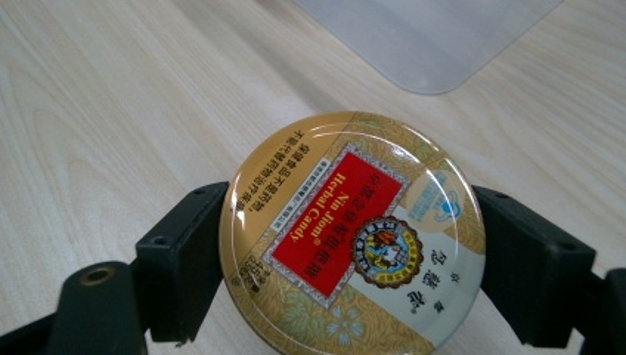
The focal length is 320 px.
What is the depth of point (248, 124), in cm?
17.7
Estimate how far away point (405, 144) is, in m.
0.080
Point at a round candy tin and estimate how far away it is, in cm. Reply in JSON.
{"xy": [353, 232], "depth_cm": 7.3}
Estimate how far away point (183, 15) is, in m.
0.210
